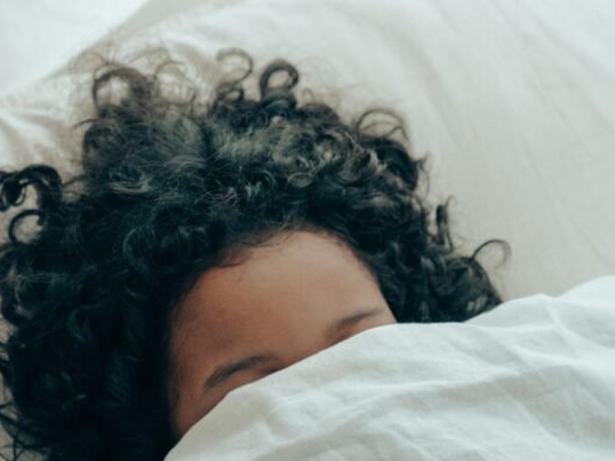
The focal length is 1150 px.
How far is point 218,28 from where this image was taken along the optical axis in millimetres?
1171

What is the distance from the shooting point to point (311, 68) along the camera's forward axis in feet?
3.80

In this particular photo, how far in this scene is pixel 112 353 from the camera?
95 cm

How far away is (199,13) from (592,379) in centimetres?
59

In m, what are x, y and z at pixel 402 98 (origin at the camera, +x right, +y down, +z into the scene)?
(0.10, -0.13, 1.16)

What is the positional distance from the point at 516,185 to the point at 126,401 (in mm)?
439

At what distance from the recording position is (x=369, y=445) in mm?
773

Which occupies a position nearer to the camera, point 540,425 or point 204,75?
point 540,425

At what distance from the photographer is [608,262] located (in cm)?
110

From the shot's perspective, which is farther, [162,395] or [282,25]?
[282,25]

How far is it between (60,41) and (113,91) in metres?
0.16

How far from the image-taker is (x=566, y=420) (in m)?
0.80

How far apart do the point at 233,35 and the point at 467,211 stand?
11.6 inches

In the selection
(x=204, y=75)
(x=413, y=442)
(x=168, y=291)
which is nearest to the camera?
(x=413, y=442)

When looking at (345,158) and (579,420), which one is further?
(345,158)

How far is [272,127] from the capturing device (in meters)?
1.04

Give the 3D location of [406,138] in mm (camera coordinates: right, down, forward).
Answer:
(97, -91, 1133)

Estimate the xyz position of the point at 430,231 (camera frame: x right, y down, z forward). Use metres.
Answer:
(0.12, 0.00, 1.12)

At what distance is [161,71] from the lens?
3.68 feet

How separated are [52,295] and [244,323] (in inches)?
7.4

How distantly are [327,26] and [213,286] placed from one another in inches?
15.1

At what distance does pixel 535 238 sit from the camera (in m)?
1.11

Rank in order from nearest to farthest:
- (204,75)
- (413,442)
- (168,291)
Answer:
(413,442)
(168,291)
(204,75)
